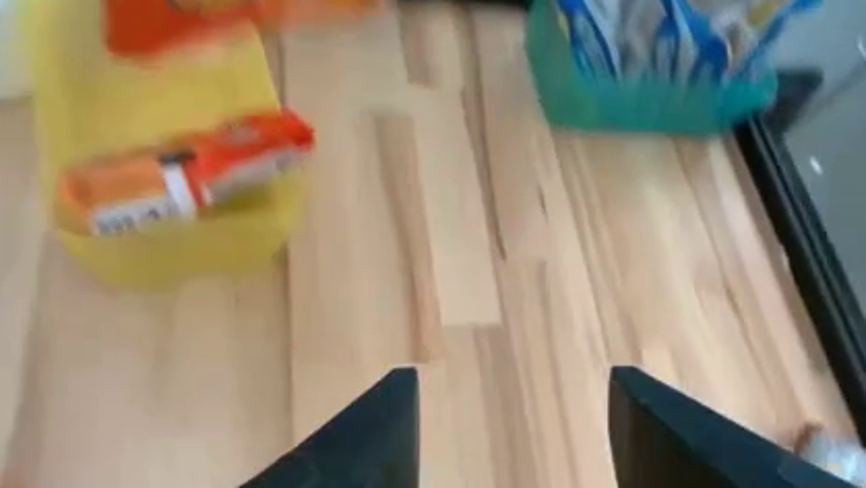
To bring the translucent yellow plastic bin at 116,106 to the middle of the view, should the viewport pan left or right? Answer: left
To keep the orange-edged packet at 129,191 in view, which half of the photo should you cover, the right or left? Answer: right
